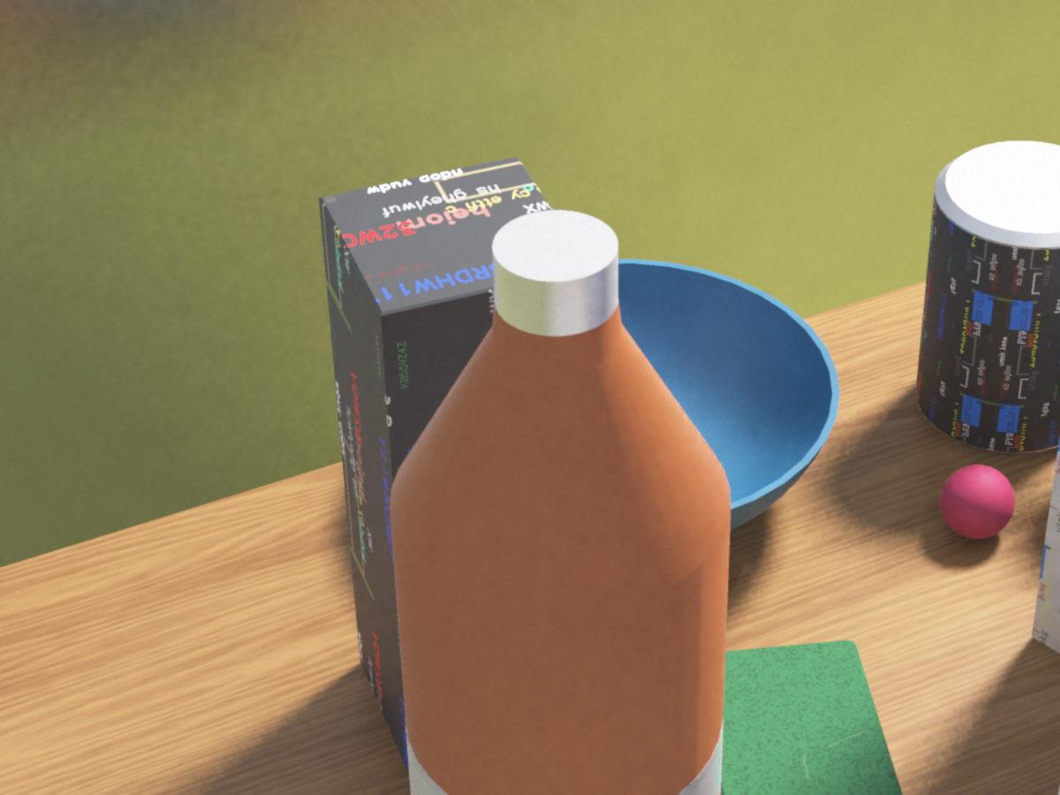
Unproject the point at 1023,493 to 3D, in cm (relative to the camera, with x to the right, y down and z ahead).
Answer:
(19.9, 3.9, 98.9)

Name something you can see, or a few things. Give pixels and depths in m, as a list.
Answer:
- ball (977, 502): 0.949 m

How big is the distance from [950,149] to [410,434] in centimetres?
67.1

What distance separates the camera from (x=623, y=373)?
597 mm

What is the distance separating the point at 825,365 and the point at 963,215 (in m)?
0.08

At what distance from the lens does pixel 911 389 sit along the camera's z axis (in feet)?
3.43

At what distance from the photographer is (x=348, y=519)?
0.88m

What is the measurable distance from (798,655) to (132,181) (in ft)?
1.44

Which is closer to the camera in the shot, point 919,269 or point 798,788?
point 798,788

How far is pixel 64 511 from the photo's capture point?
1236 mm

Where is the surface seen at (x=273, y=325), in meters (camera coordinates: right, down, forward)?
(-0.128, -0.036, 1.229)

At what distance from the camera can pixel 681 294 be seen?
103.4cm

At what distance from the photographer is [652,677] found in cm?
62.1

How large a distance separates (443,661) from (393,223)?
19.7cm

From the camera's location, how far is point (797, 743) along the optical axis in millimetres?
833

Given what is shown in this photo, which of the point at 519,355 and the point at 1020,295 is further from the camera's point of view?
the point at 1020,295

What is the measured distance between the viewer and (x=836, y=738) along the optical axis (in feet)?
2.74

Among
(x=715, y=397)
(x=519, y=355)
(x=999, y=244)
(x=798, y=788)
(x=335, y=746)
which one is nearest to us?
(x=519, y=355)
